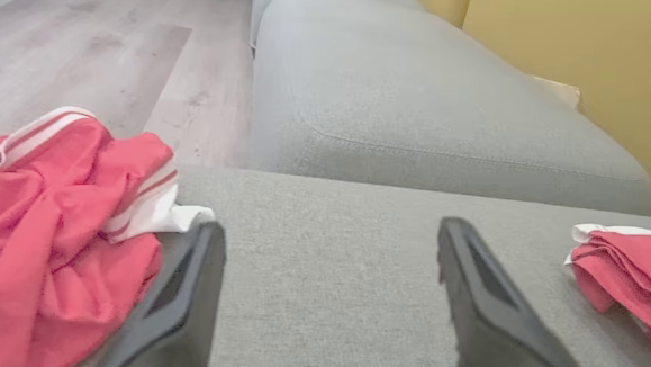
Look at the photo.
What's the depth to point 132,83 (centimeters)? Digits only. 165.3
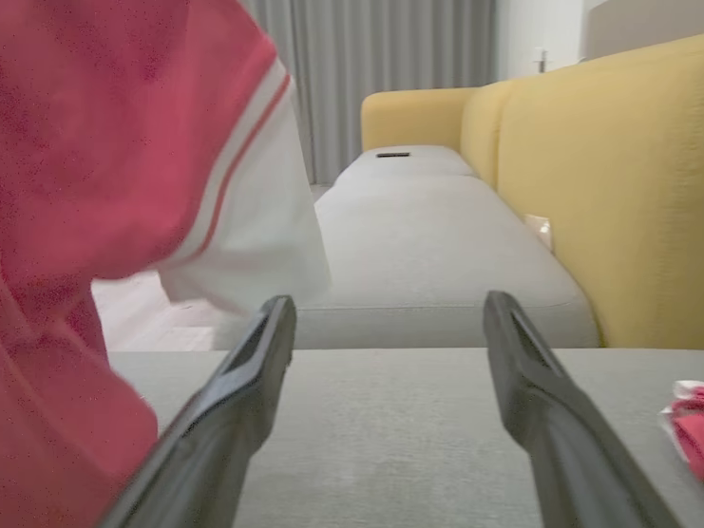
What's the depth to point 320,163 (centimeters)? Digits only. 383.1
